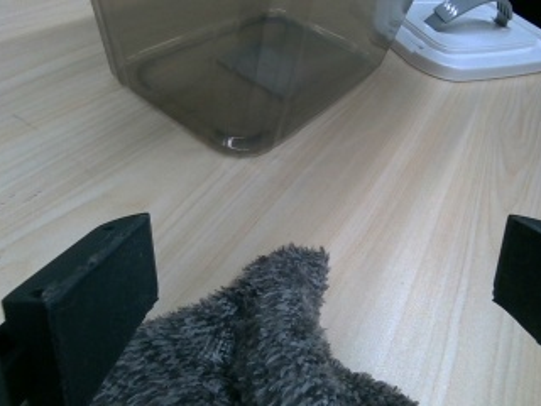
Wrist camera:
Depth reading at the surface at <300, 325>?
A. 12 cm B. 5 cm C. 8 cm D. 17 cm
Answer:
A.
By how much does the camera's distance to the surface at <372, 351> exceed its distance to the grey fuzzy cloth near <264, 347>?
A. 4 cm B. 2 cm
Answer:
A.
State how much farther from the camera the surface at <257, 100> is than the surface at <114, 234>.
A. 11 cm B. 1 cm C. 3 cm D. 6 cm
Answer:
A.
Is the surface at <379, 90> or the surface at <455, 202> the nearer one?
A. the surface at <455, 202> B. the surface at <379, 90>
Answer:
A.
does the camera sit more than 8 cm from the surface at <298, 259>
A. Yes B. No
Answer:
A.
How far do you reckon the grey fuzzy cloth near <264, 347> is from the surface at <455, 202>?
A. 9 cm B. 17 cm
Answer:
B.
